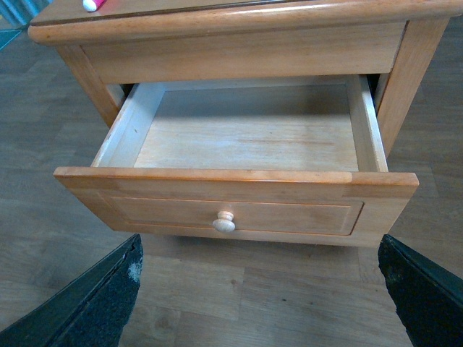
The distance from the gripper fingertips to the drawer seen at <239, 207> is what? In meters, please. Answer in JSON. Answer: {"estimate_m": 0.218}
